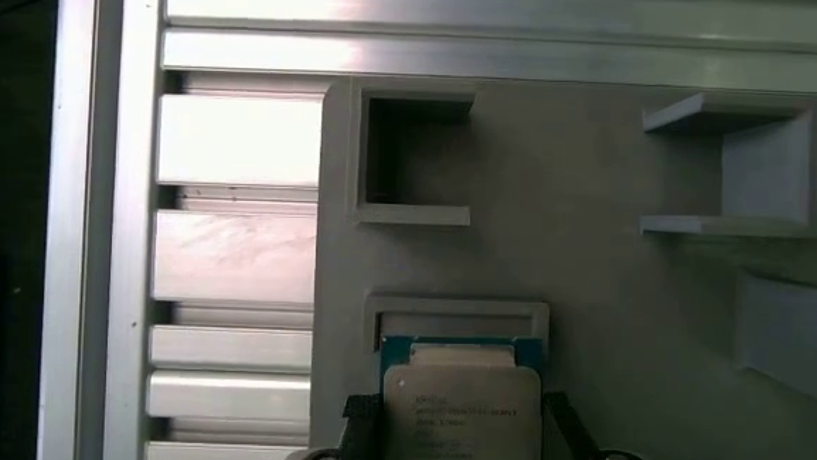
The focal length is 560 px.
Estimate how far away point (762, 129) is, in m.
0.17
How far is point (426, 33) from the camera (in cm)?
19.6
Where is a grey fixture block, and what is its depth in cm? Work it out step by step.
Pixel: (770, 157)
Edges: (728, 236), (732, 95)
Apparent span = sqrt((732 - 728)**2 + (236 - 95)**2) = 141 px
Real span ~ 3.8 cm
Depth = focal length * real span / apparent span = 560 * 3.8 / 141 = 15.1 cm
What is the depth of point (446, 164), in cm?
18.8
